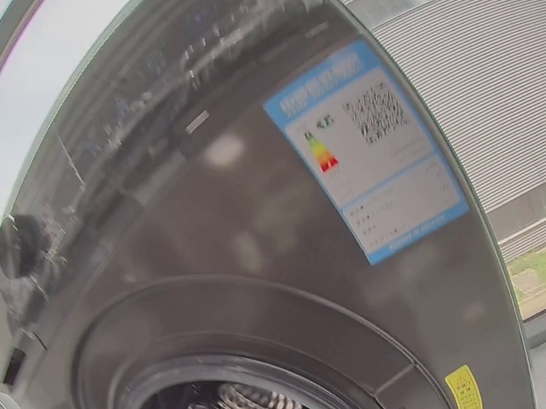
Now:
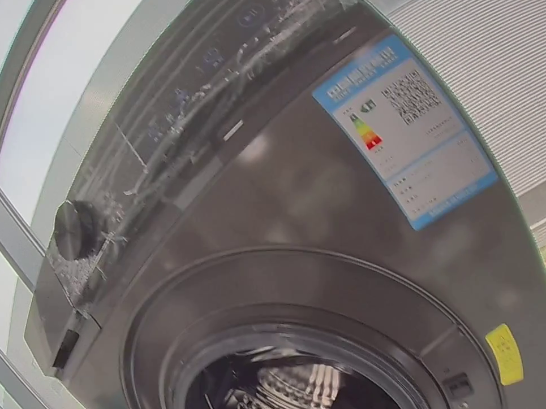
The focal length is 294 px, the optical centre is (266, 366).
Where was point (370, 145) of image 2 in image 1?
[325, 167]
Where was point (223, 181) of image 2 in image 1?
[163, 203]
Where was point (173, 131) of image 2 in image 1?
[111, 145]
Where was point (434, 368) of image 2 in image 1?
[389, 406]
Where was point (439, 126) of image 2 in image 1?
[406, 148]
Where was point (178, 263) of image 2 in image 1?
[119, 289]
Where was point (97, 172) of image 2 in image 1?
[38, 185]
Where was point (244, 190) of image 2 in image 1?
[185, 214]
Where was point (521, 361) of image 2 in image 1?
[481, 403]
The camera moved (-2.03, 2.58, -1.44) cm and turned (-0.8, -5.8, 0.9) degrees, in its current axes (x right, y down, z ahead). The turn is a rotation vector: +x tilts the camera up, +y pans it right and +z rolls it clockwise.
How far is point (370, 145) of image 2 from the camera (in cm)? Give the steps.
Same point in image 1: (325, 167)
Lens distortion: too large to triangulate
Depth by eye ~ 15.0 cm
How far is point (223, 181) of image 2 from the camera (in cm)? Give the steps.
Same point in image 1: (163, 203)
Lens distortion: too large to triangulate
Depth by eye ~ 18.8 cm
